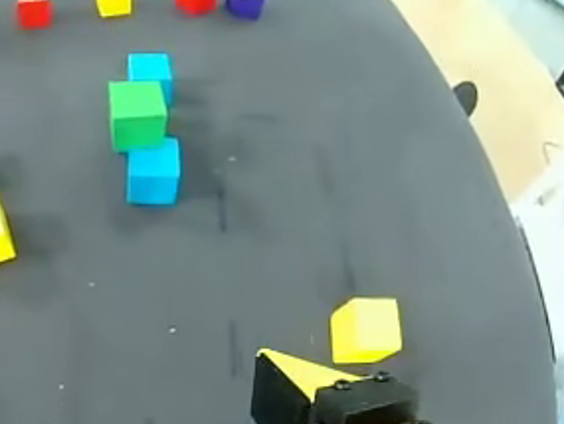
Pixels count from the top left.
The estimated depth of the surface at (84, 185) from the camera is 24.2 cm.
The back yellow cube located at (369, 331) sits 22.1 cm from the camera.
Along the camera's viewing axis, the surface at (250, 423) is 20.4 cm out.
